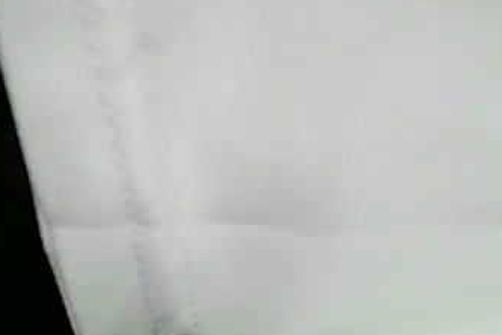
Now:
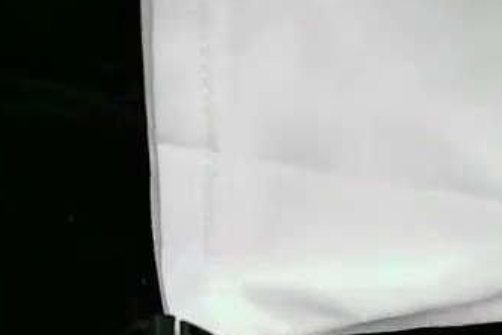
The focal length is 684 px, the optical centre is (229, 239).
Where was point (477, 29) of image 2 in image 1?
out of view
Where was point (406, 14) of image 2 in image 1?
out of view
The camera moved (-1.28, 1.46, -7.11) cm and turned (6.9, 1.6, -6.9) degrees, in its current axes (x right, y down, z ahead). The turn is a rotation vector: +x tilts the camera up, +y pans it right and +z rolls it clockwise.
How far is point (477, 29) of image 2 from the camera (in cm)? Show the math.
Same point in image 1: out of view, so can't triangulate
Depth ≈ 17.1 cm
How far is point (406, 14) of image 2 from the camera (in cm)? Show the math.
Same point in image 1: out of view, so can't triangulate
Depth ≈ 16.9 cm
